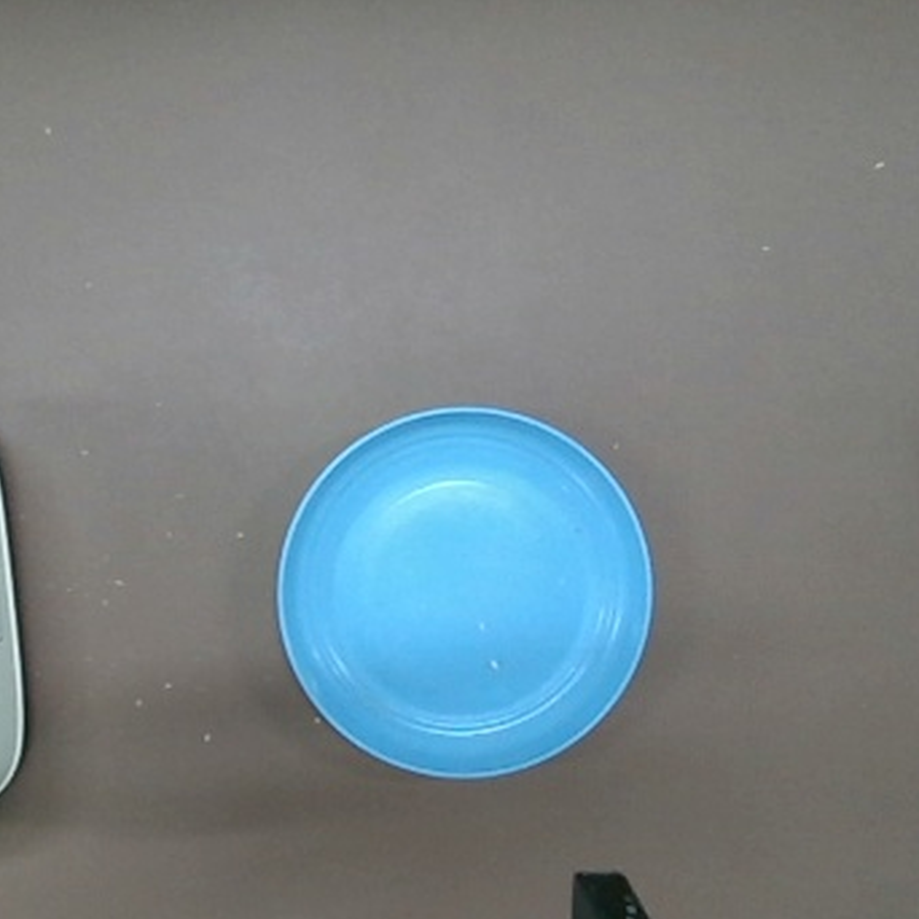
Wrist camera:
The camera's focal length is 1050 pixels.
Is the plate located at (466, 576)'s width under 20 inches? Answer in JSON.
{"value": true}
